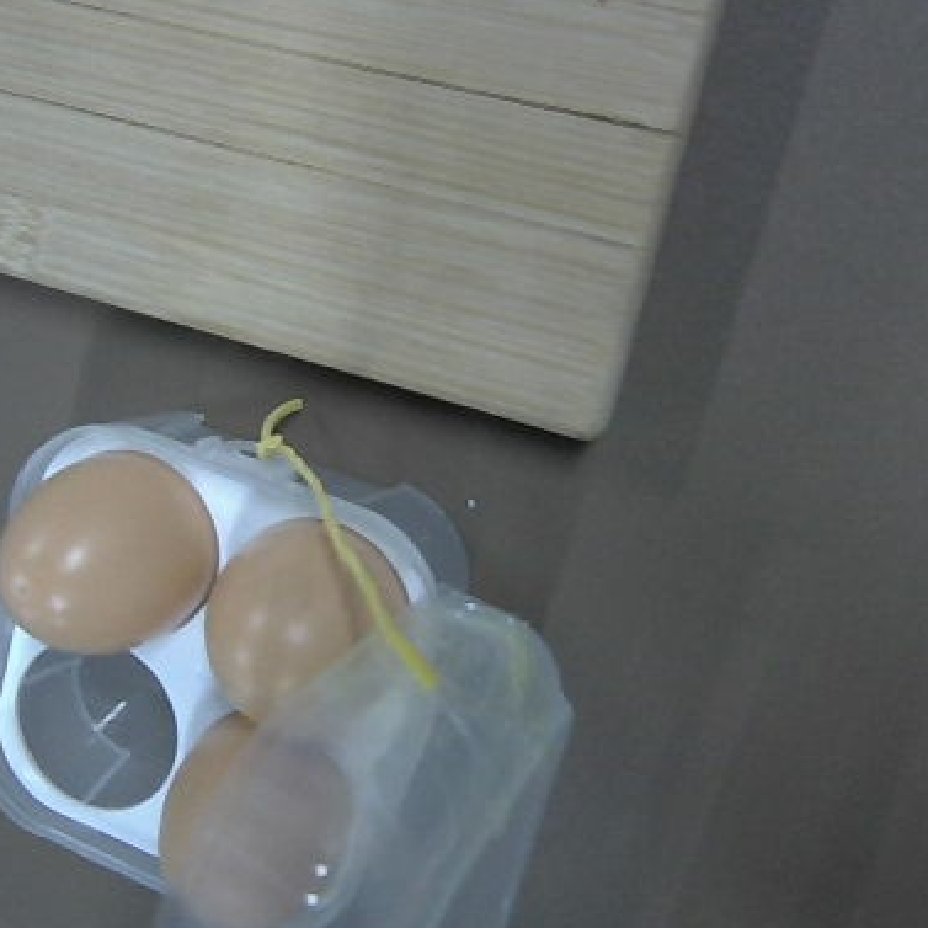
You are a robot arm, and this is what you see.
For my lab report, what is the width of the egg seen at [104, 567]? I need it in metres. approximately 0.047 m
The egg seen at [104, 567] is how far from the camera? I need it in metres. approximately 0.236 m
